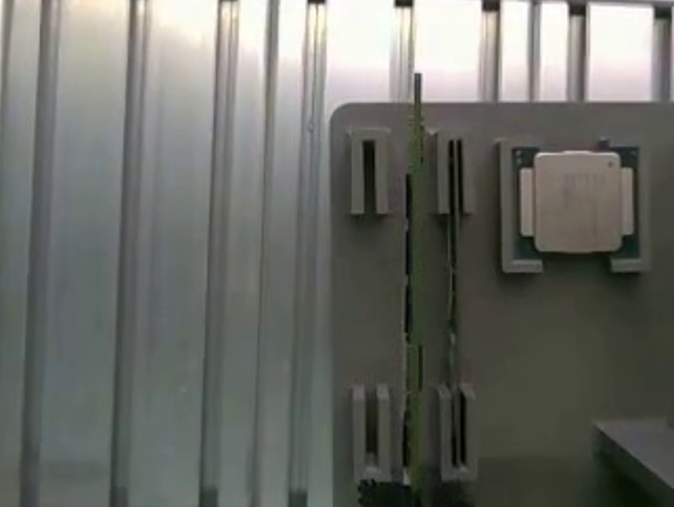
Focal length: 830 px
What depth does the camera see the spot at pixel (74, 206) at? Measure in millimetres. That's 370 mm.
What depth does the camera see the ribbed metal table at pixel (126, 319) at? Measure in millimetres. That's 372 mm.
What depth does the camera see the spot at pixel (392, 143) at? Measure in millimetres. That's 359 mm.
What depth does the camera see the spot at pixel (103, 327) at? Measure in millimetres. That's 372 mm.
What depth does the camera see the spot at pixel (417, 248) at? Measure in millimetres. That's 357 mm.
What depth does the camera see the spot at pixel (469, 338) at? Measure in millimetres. That's 361 mm.
